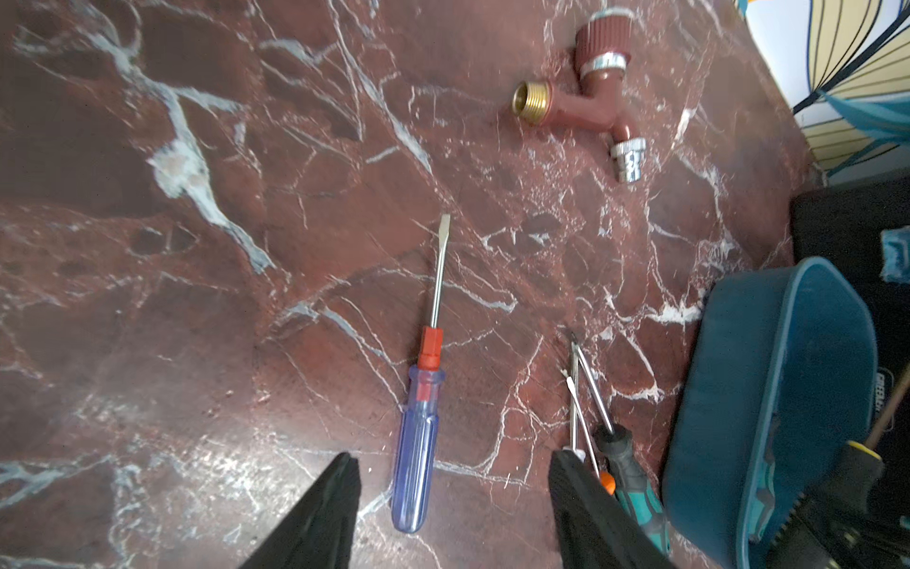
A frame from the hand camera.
**Question:** Suppose another picture is butted against this photo's left edge. Is the brown tap fitting nearer that shared border than the opposite edge?
**Answer:** No.

**Question:** After mirroring the image top-to-bottom, is the brown tap fitting on the right or left side?
**Answer:** Right.

